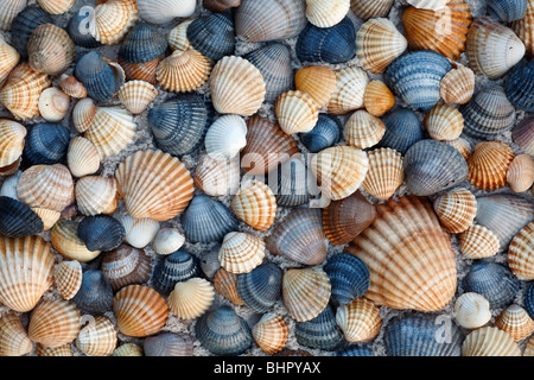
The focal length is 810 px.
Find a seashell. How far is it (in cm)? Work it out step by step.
Pixel: (413, 258)
Endpoints: (388, 201), (426, 310)
Apparent size = √((426 − 388)² + (310 − 201)²) = 115 px
Physical size ≈ 6.2 cm
Depth = focal length × physical size / apparent size = 810 × 6.2 / 115 = 43.7 cm
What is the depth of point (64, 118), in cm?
43.4
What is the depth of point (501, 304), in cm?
43.2
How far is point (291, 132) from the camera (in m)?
0.430
